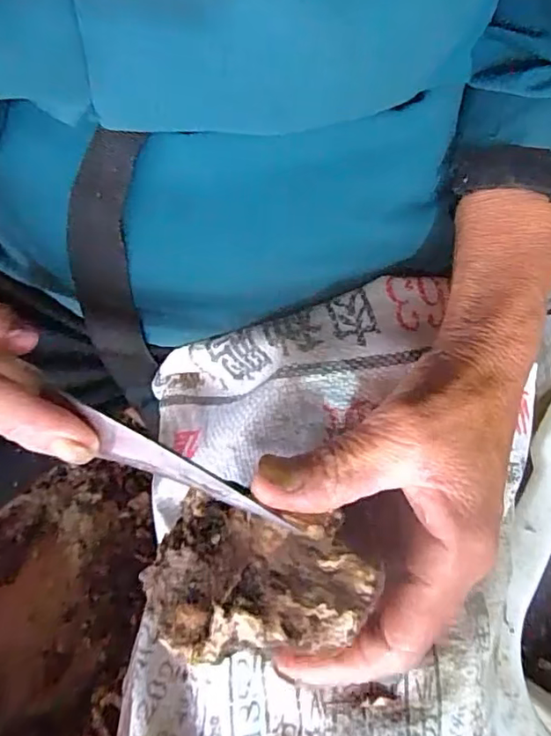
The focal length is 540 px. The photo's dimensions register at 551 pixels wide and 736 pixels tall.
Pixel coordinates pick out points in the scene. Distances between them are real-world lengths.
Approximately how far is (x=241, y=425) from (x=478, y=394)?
11.6 centimetres

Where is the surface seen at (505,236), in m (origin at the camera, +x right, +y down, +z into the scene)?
(0.105, -0.060, 0.225)

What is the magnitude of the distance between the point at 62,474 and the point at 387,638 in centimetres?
55.6

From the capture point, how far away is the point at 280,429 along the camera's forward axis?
264 millimetres

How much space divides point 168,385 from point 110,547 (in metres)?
0.384

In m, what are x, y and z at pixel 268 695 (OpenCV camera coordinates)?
(0.001, 0.121, 0.231)

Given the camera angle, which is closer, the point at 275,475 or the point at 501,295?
the point at 275,475

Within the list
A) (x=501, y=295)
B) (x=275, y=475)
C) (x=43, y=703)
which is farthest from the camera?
(x=43, y=703)

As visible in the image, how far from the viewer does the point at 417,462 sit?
0.190 metres

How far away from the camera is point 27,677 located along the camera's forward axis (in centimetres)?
63.2

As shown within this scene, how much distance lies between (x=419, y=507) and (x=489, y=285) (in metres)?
0.099

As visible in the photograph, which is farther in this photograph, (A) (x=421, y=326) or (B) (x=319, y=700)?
(A) (x=421, y=326)

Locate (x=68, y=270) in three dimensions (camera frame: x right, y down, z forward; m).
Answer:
(-0.095, -0.049, 0.264)

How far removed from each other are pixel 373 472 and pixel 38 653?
1.879ft

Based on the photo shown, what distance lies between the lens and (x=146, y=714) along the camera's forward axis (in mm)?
262

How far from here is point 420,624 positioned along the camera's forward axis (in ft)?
0.620

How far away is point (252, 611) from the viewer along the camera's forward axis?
0.193m

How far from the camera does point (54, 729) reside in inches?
23.97

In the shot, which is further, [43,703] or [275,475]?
[43,703]

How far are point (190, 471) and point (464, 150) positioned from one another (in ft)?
0.661

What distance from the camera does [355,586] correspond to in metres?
0.188

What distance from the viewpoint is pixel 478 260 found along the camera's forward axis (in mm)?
231

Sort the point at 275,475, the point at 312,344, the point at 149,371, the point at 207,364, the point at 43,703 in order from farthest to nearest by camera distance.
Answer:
the point at 43,703 → the point at 149,371 → the point at 207,364 → the point at 312,344 → the point at 275,475
